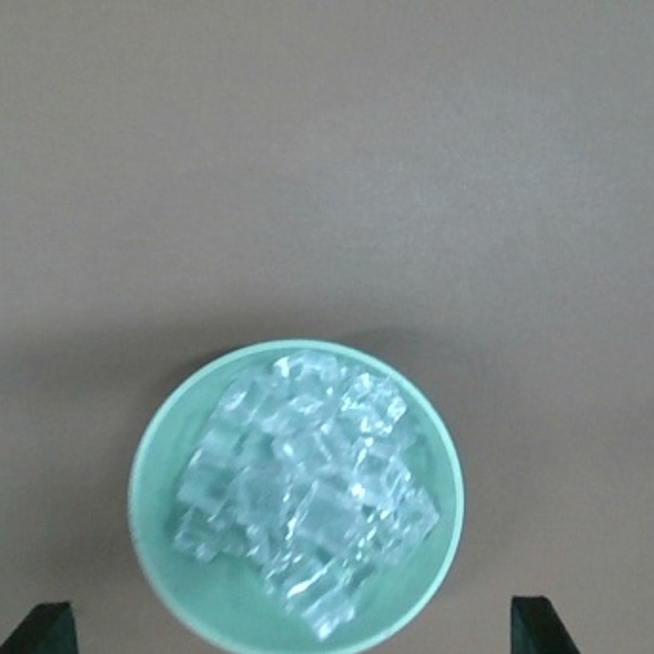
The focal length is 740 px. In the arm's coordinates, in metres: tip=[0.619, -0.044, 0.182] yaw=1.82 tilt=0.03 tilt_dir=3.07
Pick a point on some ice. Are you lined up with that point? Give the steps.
Ice: pixel (297, 485)
Going straight down, the gripper lands at: (310, 456)
Error right in the image ~ -0.005 m
Error up in the image ~ -0.013 m
Image right, in the arm's axes = (cos(yaw), sin(yaw)) = (cos(1.82), sin(1.82)) = (-0.247, 0.969)
Image up, in the arm's axes = (-sin(yaw), cos(yaw)) = (-0.969, -0.247)
Move = error right * image right + error up * image up = -0.005 * (-0.247, 0.969) + (-0.013) * (-0.969, -0.247) = (0.014, -0.002) m
Goal = tip + move = (0.619, -0.044) + (0.014, -0.002) = (0.633, -0.046) m
Length of the move = sqrt(0.014**2 + (-0.002)**2) = 0.014 m
Lined up (within 0.02 m)? 0.014 < 0.02, so yes
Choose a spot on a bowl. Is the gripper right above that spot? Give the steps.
Bowl: pixel (217, 597)
Going straight down, the gripper lands at: (310, 456)
Error right in the image ~ -0.041 m
Error up in the image ~ -0.062 m
Image right, in the arm's axes = (cos(yaw), sin(yaw)) = (cos(1.82), sin(1.82)) = (-0.247, 0.969)
Image up, in the arm's axes = (-sin(yaw), cos(yaw)) = (-0.969, -0.247)
Move = error right * image right + error up * image up = -0.041 * (-0.247, 0.969) + (-0.062) * (-0.969, -0.247) = (0.070, -0.024) m
Goal = tip + move = (0.619, -0.044) + (0.070, -0.024) = (0.689, -0.068) m
Length of the move = sqrt(0.070**2 + (-0.024)**2) = 0.074 m
Lined up (within 0.02 m)? 0.074 >= 0.02, so no
